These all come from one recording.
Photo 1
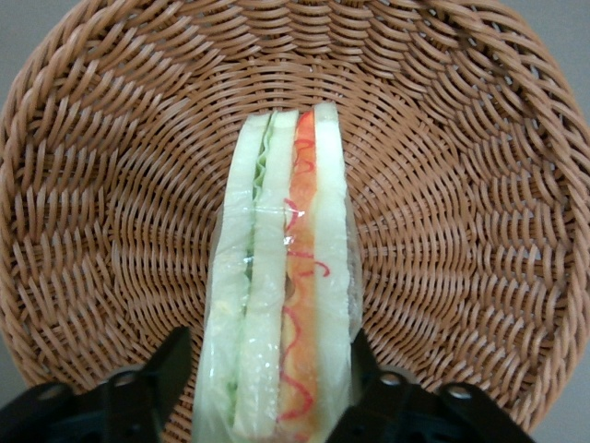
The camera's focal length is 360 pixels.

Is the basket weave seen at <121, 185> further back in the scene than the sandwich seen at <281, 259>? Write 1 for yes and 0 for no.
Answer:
1
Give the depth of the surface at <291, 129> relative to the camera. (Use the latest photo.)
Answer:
15.7 centimeters
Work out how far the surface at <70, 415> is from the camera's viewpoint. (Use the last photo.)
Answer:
10.2 centimeters
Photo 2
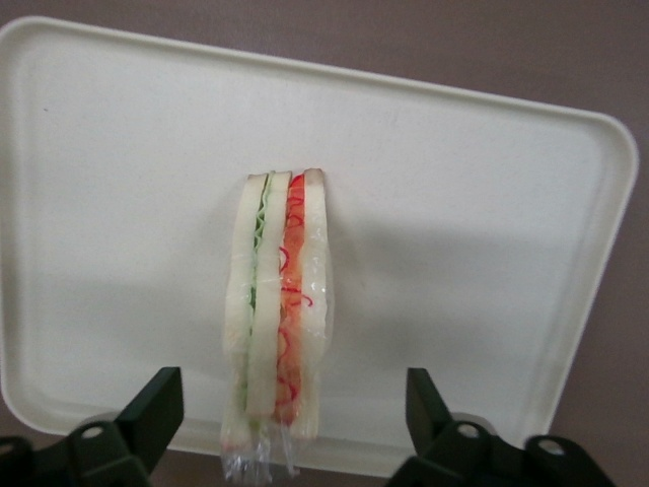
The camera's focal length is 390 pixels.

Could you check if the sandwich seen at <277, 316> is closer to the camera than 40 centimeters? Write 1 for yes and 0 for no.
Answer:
1
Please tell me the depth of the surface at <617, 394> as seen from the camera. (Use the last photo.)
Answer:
27.7 centimeters
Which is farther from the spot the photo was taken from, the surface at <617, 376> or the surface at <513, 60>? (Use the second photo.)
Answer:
the surface at <617, 376>
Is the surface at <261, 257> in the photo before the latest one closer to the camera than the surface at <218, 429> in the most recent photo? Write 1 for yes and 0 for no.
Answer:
1
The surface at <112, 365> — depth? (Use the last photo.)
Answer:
27.1 centimeters
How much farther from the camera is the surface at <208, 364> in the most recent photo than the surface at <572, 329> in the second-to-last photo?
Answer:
11.0 centimeters
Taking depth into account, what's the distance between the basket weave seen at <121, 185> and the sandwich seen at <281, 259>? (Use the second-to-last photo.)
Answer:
13.2 centimeters
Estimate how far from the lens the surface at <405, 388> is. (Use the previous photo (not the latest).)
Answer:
10.7 centimeters
